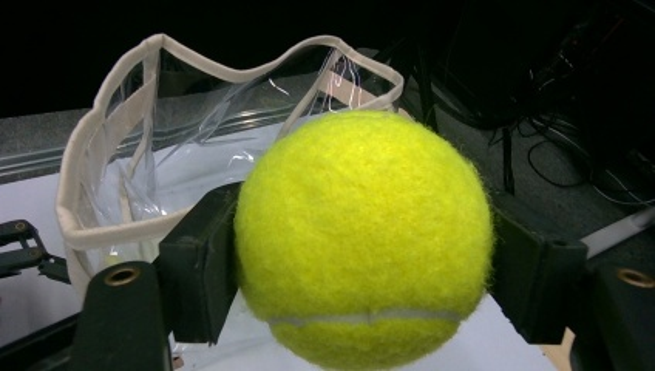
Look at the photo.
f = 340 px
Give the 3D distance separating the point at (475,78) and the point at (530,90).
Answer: 0.307 metres
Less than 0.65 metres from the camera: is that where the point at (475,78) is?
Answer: No
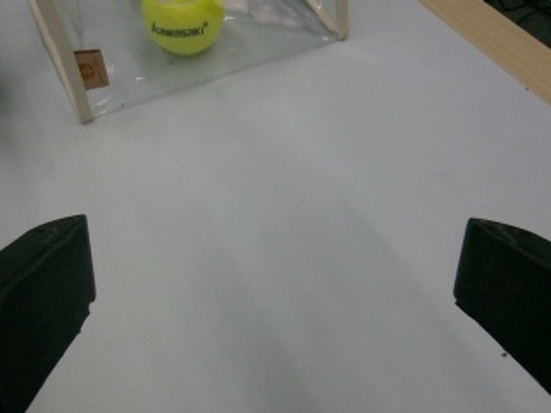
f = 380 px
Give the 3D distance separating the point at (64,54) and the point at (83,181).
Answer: 0.085 metres
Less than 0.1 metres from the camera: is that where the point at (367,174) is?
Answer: No
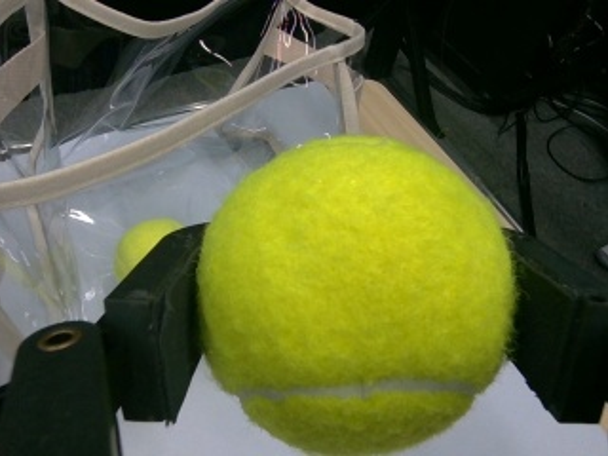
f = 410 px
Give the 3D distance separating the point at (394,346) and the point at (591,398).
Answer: 0.037 metres
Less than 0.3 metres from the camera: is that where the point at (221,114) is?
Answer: Yes
